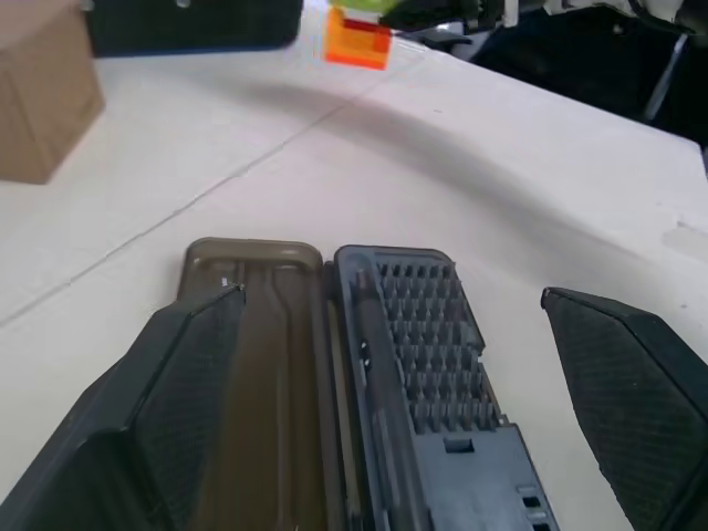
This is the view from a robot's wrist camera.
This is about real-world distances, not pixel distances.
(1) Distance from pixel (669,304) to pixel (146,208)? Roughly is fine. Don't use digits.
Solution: Thirty-nine centimetres.
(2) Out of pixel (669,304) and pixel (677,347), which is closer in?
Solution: Pixel (677,347).
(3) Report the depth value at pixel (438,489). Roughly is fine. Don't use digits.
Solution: Eighteen centimetres.
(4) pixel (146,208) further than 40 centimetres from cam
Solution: No.
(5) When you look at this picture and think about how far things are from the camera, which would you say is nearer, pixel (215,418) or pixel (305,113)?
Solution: Pixel (215,418).
